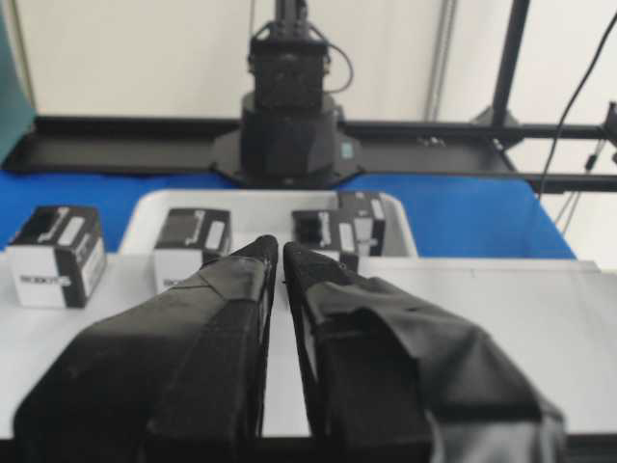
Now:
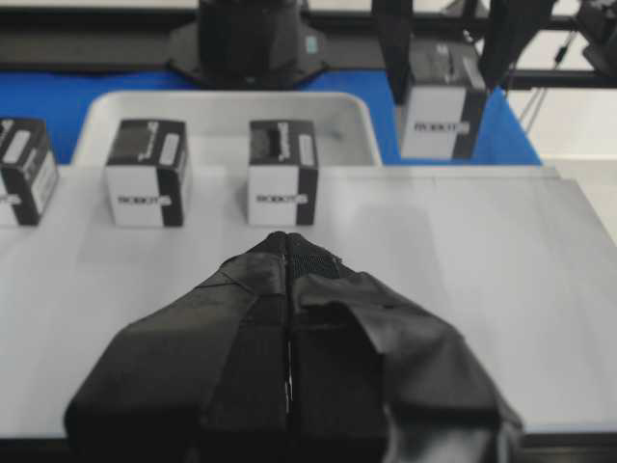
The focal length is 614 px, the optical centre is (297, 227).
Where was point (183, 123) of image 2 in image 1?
[228, 213]
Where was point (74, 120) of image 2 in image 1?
[121, 216]
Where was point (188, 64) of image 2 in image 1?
[230, 167]
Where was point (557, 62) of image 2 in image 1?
[588, 168]
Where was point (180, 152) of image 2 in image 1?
[225, 239]
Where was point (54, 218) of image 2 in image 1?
[100, 302]
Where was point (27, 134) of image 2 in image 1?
[81, 220]
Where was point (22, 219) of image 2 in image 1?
[69, 302]
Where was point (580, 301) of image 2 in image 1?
out of view
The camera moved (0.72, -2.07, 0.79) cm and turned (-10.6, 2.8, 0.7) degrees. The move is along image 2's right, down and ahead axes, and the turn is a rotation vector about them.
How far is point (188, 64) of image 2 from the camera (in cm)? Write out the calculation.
In image 1: (230, 167)
Lens distortion: small
With the camera's turn undone = (230, 167) rotated by (10.6, -2.8, -0.7) degrees = (195, 49)
Shift in y = 49 − 64 = -15 px
Pixels from centre = 49 − 227 = -178 px
Depth = (focal length × move down − pixels from centre × move ahead) / shift = (614 × (-2.07) − (-178) × 0.79) / (-15) = (-1270.98 − (-140.62)) / (-15) = -1130.36 / (-15) = 75.4 cm
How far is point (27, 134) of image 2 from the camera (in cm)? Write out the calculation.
In image 1: (81, 220)
Lens distortion: small
With the camera's turn undone = (81, 220) rotated by (10.6, -2.8, -0.7) degrees = (41, 107)
Shift in y = 107 − 134 = -27 px
Pixels from centre = 107 − 227 = -120 px
Depth = (focal length × move down − pixels from centre × move ahead) / shift = (614 × (-2.07) − (-120) × 0.79) / (-27) = (-1270.98 − (-94.8)) / (-27) = -1176.18 / (-27) = 43.6 cm
